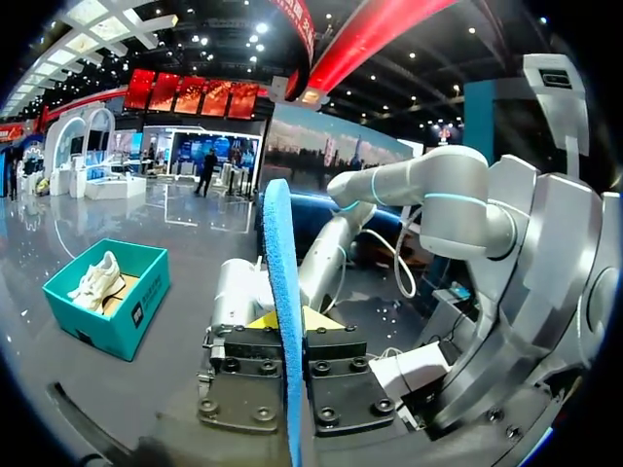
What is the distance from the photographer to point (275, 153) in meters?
1.994

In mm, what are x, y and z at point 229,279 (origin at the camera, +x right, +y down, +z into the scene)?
(-171, 107, 440)

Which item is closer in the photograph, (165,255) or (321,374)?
(321,374)

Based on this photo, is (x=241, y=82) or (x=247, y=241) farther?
(x=241, y=82)

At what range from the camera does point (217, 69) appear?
4659 millimetres

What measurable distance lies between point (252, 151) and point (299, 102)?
2299 mm

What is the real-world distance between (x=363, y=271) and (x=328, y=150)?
1768 millimetres

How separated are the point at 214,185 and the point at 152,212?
10.325 feet

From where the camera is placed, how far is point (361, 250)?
3.472m

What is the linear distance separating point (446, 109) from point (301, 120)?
6.366 m

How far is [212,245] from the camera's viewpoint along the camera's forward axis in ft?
9.034

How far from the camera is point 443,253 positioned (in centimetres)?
27.0

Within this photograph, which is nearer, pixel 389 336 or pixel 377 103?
pixel 389 336

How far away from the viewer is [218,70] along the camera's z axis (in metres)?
4.737

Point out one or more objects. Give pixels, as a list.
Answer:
- box [112, 293]
- insole [283, 293]

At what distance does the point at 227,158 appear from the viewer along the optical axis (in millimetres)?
6293

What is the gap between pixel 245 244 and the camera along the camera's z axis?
303.9cm

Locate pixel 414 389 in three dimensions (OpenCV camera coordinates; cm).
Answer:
(43.6, 62.3, 55.0)
